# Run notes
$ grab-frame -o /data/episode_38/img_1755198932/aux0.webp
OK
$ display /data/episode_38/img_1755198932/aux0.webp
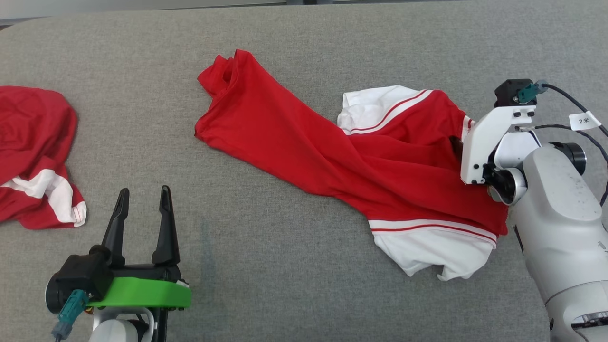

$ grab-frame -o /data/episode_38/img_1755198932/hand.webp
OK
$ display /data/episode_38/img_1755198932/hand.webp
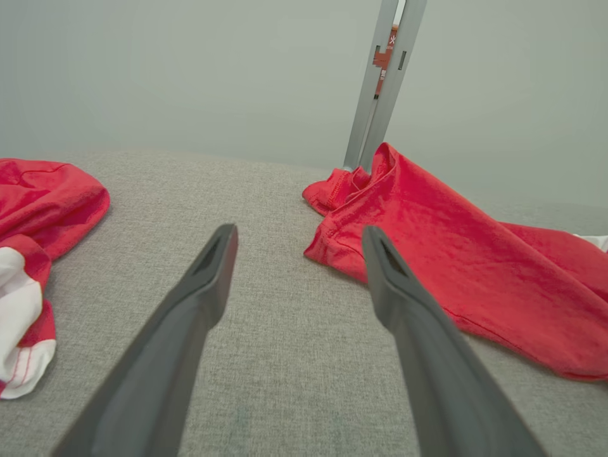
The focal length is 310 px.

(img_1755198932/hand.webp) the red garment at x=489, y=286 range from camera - 22.4 centimetres
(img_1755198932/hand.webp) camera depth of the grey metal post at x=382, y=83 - 63.4 centimetres
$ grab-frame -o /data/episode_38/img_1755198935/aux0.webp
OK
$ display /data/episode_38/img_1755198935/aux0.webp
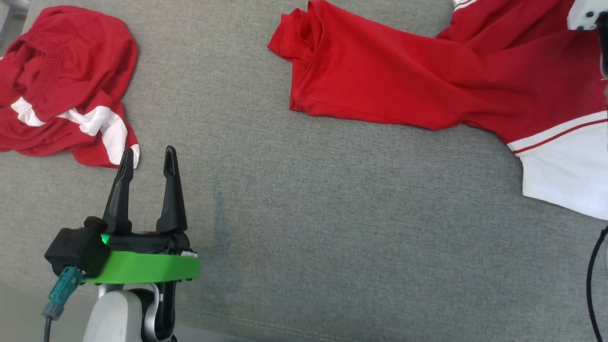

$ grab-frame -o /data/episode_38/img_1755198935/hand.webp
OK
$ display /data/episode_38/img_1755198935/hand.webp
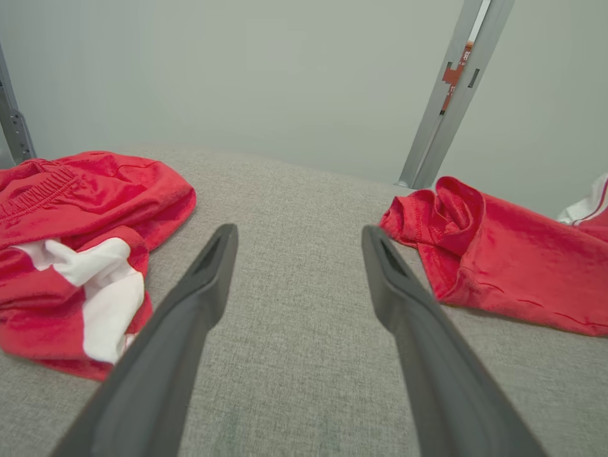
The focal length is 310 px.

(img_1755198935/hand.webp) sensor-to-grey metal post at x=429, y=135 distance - 66.6 centimetres
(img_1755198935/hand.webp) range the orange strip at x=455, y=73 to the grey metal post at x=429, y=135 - 12.5 centimetres
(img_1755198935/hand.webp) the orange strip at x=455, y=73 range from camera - 59.3 centimetres
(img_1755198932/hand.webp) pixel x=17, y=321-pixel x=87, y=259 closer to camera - pixel x=17, y=321
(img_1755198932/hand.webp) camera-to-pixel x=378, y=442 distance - 15.8 centimetres
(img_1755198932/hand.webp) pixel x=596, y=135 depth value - 72.2 centimetres
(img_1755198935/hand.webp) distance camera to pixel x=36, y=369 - 15.5 centimetres
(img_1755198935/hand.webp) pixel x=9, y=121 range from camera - 70.5 centimetres
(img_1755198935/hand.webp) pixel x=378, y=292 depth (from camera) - 8.8 centimetres
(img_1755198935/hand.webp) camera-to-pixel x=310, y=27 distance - 57.2 centimetres
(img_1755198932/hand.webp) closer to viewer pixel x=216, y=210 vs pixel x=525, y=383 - pixel x=525, y=383
